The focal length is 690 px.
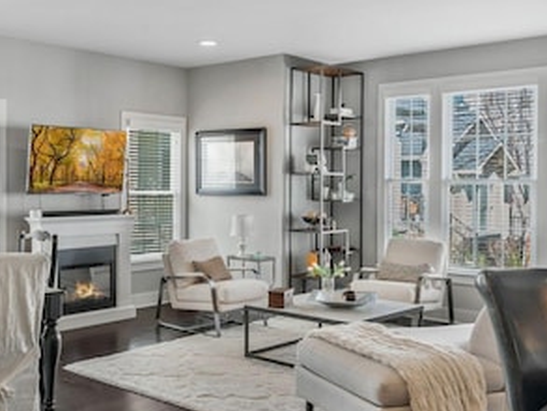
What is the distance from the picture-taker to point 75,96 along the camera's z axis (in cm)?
684

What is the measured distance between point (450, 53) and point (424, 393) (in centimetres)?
458

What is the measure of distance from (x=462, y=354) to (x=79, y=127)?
454 centimetres

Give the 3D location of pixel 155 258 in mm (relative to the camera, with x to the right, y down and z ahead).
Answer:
(-1331, 597, 7720)

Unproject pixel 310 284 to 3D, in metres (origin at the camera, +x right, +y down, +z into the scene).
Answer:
(0.40, 0.87, 7.73)

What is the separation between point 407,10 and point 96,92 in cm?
331

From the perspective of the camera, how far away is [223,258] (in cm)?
697

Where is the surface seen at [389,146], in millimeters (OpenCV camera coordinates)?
(1250, -645, 7622)

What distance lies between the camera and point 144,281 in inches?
302

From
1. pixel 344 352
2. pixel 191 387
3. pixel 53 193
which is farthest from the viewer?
pixel 53 193

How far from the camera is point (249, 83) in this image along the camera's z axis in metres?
7.54

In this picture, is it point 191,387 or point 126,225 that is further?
point 126,225

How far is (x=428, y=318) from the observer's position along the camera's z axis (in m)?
7.07

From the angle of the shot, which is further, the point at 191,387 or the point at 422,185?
the point at 422,185

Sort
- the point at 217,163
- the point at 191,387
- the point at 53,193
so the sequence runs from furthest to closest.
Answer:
the point at 217,163
the point at 53,193
the point at 191,387

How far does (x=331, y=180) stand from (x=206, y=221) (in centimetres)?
151

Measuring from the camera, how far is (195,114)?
803cm

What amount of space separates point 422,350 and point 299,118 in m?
4.29

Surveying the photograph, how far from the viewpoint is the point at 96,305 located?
681 centimetres

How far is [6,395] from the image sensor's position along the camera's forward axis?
3479mm

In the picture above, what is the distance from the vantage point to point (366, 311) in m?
5.14

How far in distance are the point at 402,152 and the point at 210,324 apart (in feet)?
9.08
